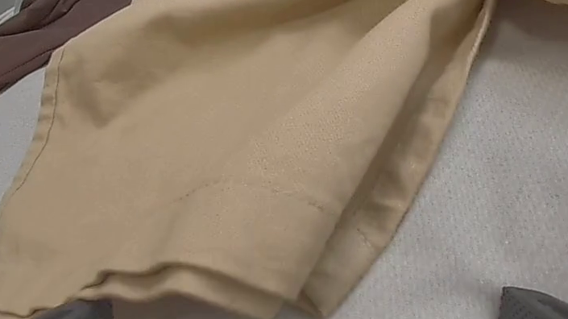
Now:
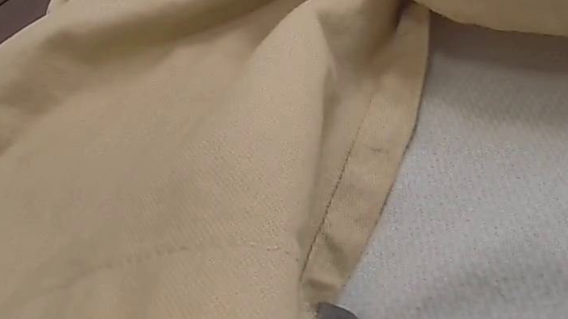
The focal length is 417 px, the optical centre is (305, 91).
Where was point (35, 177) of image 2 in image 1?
[146, 150]
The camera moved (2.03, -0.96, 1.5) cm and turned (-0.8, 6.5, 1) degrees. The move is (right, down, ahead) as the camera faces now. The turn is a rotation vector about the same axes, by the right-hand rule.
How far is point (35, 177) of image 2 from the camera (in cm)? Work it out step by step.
Match in image 1: (146, 150)
Lens distortion: too large to triangulate
Depth ≈ 14.1 cm
